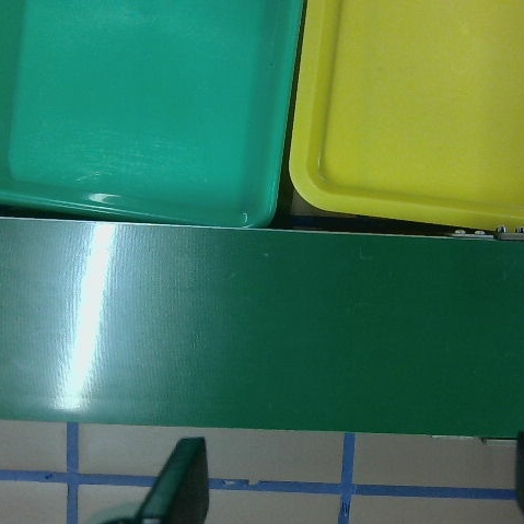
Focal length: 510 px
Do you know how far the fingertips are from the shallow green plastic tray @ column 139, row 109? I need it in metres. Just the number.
0.364
